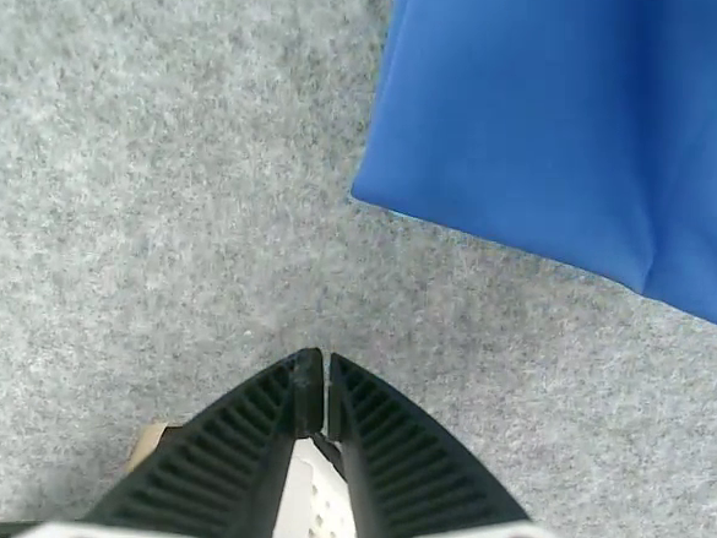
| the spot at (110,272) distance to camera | 221 mm |
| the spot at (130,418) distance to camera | 247 mm |
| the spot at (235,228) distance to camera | 214 mm |
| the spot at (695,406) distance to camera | 244 mm |
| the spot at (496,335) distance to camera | 231 mm |
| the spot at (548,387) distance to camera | 241 mm |
